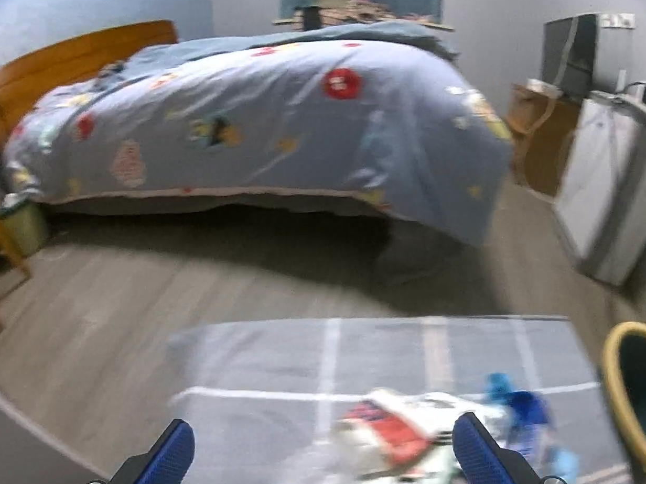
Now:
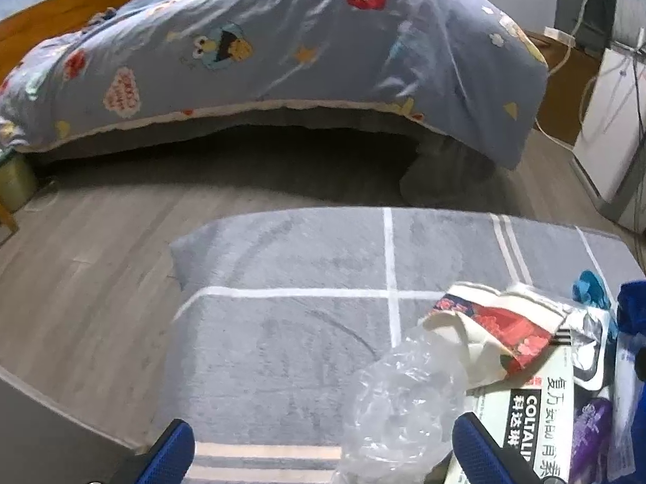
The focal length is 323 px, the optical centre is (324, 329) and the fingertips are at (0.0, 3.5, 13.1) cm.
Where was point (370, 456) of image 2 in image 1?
out of view
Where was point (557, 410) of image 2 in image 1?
out of view
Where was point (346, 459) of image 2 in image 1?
out of view
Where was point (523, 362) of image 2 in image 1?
[402, 459]
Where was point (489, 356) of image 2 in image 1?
[375, 455]
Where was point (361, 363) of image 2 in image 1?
[294, 450]
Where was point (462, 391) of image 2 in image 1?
[353, 476]
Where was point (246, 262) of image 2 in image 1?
[221, 368]
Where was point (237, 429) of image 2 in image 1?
out of view
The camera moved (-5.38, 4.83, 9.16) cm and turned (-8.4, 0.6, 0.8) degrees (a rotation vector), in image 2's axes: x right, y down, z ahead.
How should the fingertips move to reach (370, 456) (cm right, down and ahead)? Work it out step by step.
Match in image 1: out of view, so can't triangulate
Estimated depth ≈ 13.8 cm
Right of the camera ≈ 2.1 cm
Down from the camera ≈ 5.8 cm
From the fingertips = (right, down, depth) - fingertips = (2.1, 5.8, 13.8) - (0.0, 3.5, 13.1) = (2.1, 2.3, 0.7) cm
Is that point where the fingertips would close? no
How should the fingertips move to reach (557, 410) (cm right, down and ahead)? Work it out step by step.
Match in image 1: out of view, so can't triangulate
Estimated depth ≈ 14.3 cm
Right of the camera ≈ 13.1 cm
Down from the camera ≈ 4.5 cm
From the fingertips = (right, down, depth) - fingertips = (13.1, 4.5, 14.3) - (0.0, 3.5, 13.1) = (13.1, 1.0, 1.2) cm
Is that point where the fingertips would close? no
